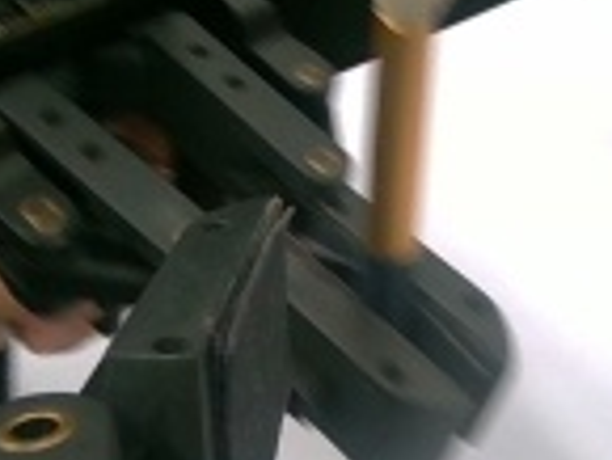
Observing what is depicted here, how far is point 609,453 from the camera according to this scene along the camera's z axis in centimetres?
27.1

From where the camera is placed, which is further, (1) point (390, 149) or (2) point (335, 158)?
(2) point (335, 158)

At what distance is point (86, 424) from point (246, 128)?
0.098 m

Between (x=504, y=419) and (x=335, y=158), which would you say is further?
(x=504, y=419)

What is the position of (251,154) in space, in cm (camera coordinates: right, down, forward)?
(-0.9, -1.3, 16.5)

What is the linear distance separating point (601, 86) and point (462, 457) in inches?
9.48

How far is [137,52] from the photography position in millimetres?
174

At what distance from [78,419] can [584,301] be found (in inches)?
11.19

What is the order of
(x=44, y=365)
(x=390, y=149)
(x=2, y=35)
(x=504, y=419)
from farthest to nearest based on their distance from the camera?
(x=44, y=365) > (x=504, y=419) > (x=2, y=35) > (x=390, y=149)

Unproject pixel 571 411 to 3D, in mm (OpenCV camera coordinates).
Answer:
(86, 59, 289)

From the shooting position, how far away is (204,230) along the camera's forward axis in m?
0.093

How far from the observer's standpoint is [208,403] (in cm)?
7.3

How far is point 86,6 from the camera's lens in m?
0.167

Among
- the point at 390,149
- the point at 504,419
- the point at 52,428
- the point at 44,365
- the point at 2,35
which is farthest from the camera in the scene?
the point at 44,365

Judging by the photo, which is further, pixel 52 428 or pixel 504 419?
pixel 504 419

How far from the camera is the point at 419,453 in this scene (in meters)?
0.131

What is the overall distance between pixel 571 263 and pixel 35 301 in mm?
250

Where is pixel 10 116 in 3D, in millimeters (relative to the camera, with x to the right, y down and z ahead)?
(-47, -18, 154)

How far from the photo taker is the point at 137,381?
0.072 meters

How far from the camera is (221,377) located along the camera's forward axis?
2.95 inches

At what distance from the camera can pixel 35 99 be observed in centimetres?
15.8
